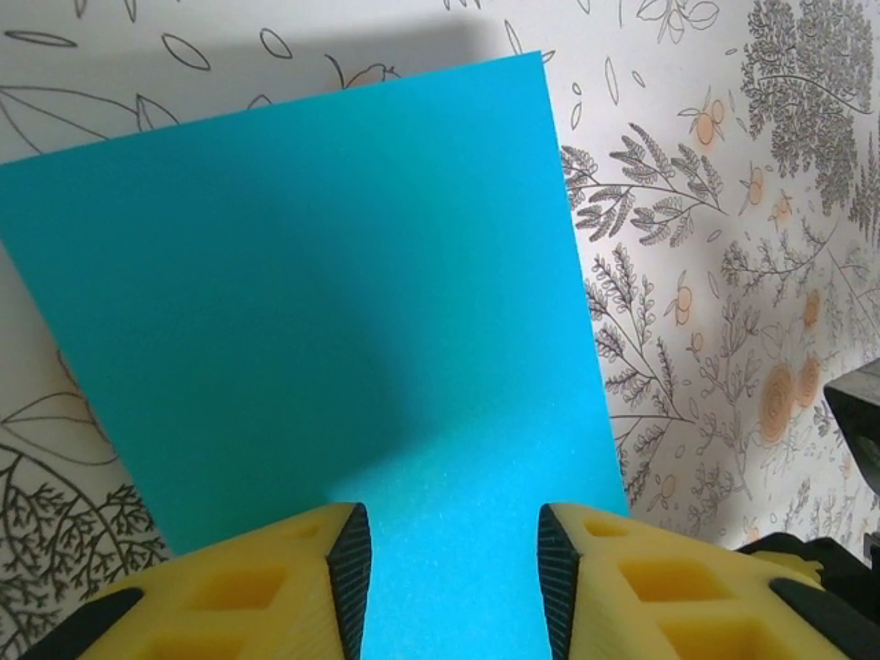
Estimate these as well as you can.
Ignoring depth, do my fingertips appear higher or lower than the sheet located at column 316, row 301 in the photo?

lower

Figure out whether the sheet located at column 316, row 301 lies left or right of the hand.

left

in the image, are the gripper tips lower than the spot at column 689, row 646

no

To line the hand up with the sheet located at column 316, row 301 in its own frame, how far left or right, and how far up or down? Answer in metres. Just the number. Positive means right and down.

(-0.023, -0.037)

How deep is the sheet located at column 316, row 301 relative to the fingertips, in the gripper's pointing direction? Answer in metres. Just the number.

0.014

